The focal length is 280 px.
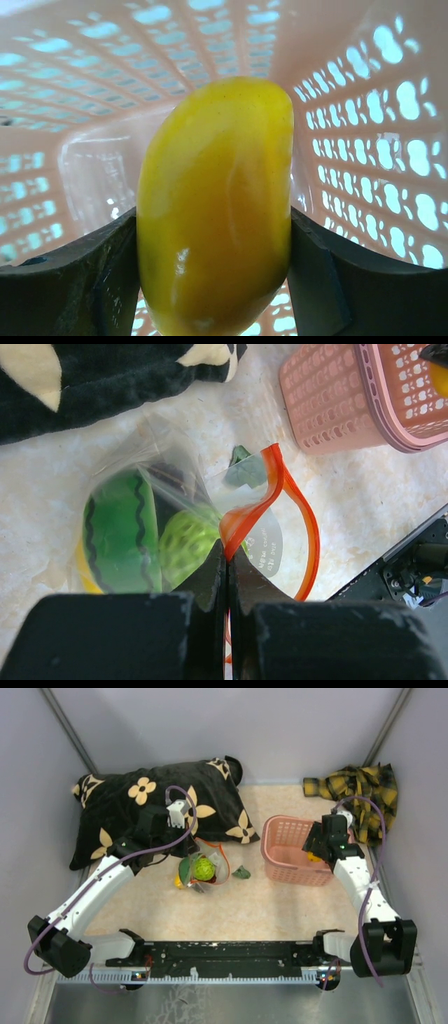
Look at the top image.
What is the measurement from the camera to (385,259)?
2.88 inches

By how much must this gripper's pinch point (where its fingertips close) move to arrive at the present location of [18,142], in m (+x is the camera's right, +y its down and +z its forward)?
(-0.155, -0.042, 0.060)

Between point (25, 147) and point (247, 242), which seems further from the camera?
point (25, 147)

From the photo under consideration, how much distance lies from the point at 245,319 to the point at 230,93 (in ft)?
0.275

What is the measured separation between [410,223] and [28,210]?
0.273m

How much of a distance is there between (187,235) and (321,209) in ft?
0.539

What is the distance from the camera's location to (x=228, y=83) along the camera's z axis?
10.4 cm

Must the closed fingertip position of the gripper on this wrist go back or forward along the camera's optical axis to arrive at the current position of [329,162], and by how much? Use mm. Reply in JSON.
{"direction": "forward", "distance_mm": 49}

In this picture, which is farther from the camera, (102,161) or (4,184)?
(102,161)

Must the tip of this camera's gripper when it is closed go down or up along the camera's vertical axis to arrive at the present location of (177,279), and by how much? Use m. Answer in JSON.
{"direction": "down", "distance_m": 0.017}

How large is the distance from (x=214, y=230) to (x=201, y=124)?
3.7 centimetres

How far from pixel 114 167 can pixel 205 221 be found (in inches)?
7.65

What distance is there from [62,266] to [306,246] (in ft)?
0.251

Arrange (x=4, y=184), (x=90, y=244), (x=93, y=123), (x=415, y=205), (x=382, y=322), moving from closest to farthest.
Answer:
1. (x=382, y=322)
2. (x=90, y=244)
3. (x=415, y=205)
4. (x=4, y=184)
5. (x=93, y=123)

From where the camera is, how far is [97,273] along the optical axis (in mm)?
77

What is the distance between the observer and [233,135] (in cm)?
9.4

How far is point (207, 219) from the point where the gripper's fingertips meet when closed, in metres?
0.056

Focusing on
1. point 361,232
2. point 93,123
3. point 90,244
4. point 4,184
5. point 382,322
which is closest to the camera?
point 382,322

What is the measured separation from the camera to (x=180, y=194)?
9.4cm

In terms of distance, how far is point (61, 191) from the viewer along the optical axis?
26.6cm

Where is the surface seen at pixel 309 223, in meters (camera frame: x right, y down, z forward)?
(0.034, 0.021, 0.109)

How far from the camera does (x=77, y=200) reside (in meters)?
0.273

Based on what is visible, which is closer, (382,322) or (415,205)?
(382,322)

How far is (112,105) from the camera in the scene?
21.7cm

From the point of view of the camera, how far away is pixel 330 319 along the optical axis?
79 millimetres

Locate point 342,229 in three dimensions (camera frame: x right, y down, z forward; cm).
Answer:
(8.7, 4.3, 20.1)

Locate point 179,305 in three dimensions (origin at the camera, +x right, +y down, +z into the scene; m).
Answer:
(-0.016, 0.047, 0.094)
